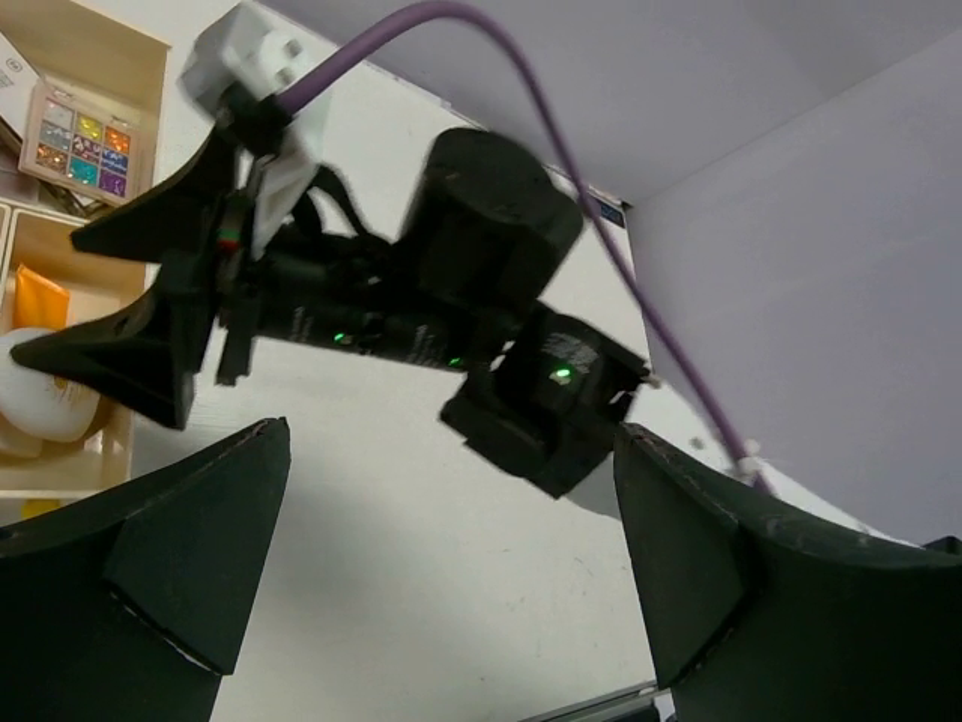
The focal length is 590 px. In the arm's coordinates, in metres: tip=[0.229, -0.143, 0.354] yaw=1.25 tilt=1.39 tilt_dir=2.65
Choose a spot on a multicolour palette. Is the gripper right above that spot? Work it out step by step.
Multicolour palette: pixel (81, 149)
Where the gripper would land: (105, 556)
Gap right in the picture: about -0.087 m
Gap up in the picture: about 0.265 m
Picture right, in the arm's axes = (cos(yaw), sin(yaw)) = (cos(1.25), sin(1.25)) = (0.315, 0.949)
Picture up, in the arm's axes = (-sin(yaw), cos(yaw)) = (-0.949, 0.315)
Move = gap right * picture right + gap up * picture up = -0.087 * (0.315, 0.949) + 0.265 * (-0.949, 0.315) = (-0.279, 0.001) m
New position = tip + move = (0.229, -0.143) + (-0.279, 0.001) = (-0.050, -0.142) m
Distance to move = sqrt((-0.279)^2 + 0.001^2) = 0.279 m
Lined up (within 0.02 m)? 0.279 >= 0.02, so no
